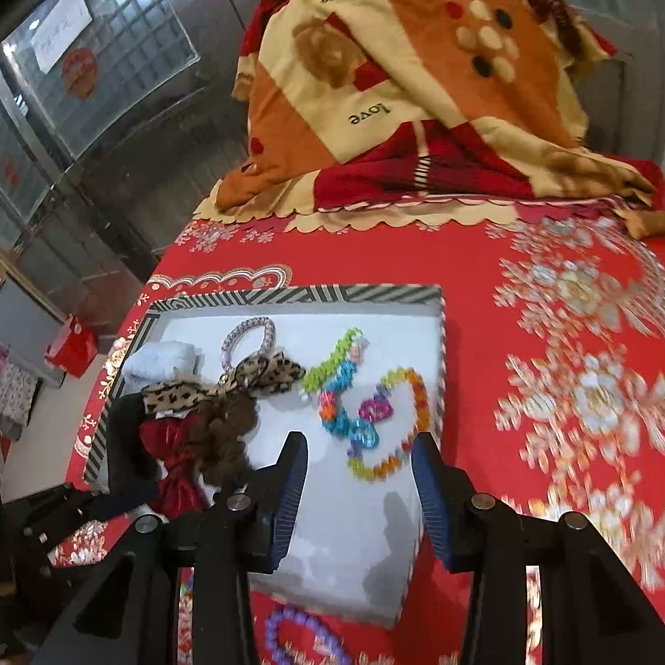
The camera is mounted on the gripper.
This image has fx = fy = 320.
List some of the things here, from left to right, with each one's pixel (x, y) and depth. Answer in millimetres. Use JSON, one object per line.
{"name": "dark red bow", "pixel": [163, 439], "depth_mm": 229}
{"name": "brown scrunchie", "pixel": [215, 439], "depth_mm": 224}
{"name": "leopard print bow", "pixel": [258, 375], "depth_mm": 214}
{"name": "colorful bead bracelet", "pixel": [352, 342], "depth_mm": 250}
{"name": "white box", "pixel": [355, 543], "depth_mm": 184}
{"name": "colorful bead bracelet", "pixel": [399, 456], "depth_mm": 204}

